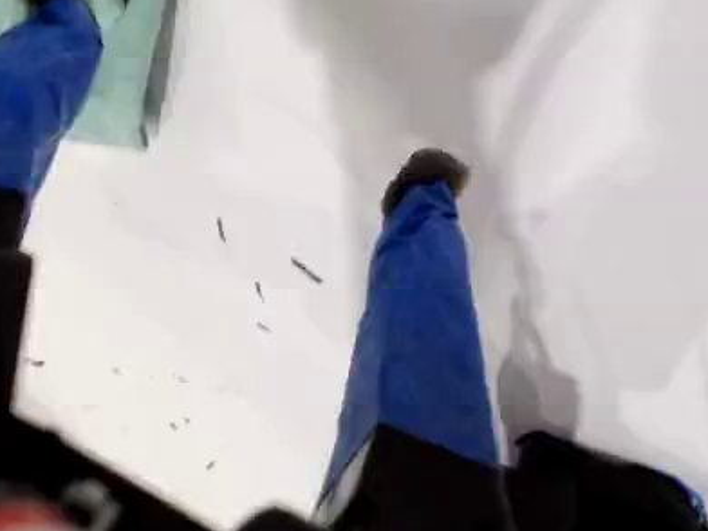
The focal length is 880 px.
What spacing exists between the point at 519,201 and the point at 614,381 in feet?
0.271

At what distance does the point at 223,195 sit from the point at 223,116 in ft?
0.110

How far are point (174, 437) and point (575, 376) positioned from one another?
0.186 m

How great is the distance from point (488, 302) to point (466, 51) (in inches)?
3.92

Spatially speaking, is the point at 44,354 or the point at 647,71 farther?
the point at 44,354

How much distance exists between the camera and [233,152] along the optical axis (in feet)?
1.172

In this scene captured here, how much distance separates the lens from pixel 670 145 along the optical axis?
0.311 m

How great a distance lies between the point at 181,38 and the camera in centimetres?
34.5

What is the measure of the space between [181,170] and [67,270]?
7.6 cm

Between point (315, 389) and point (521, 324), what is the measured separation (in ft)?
0.315

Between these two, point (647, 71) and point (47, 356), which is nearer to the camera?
point (647, 71)

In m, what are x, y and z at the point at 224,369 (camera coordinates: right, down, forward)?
(-0.057, 0.046, 0.397)

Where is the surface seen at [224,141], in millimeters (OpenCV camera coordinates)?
(-52, -50, 357)

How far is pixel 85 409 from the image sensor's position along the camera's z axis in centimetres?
42.6

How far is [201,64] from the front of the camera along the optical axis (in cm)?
34.6

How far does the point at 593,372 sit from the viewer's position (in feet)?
1.149

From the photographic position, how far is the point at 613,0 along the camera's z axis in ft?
0.979

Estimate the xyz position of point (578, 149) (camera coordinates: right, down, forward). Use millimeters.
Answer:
(82, -43, 320)

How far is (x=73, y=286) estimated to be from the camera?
1.318 feet

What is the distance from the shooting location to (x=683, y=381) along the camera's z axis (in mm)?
342
